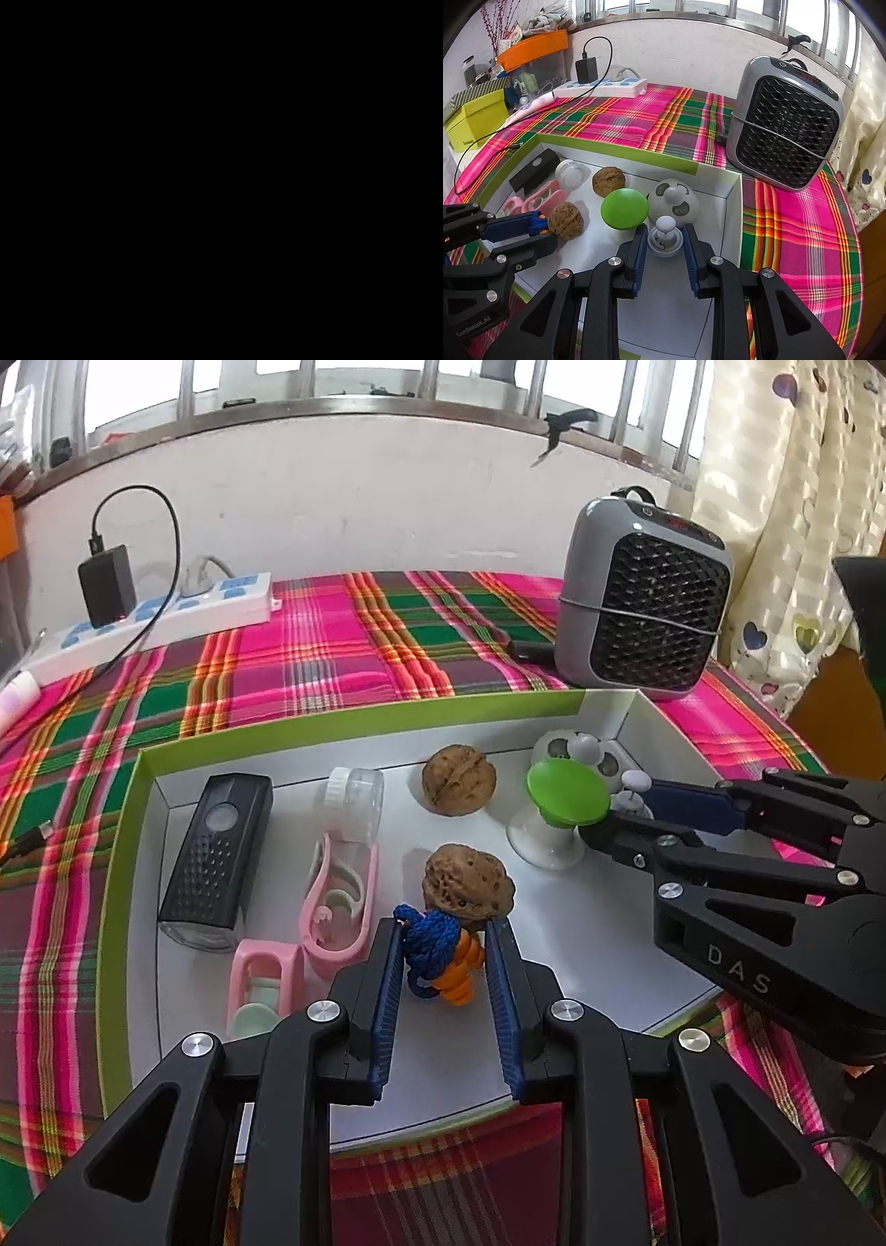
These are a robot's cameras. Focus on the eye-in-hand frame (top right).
closest between point x=649, y=93 and the white panda-face ball at pixel x=674, y=201:
white panda-face ball at pixel x=674, y=201
the grey heater at pixel x=787, y=125 z-depth (mm):
118
farther from lens, the green suction cup at pixel x=625, y=208 or the power strip at pixel x=601, y=85:
power strip
depth at point x=695, y=211 (mm):
128
direct distance the power strip at pixel x=601, y=85–the green suction cup at pixel x=625, y=208 (mm):
327
point x=712, y=216 compared to point x=598, y=282, nearer:
point x=598, y=282
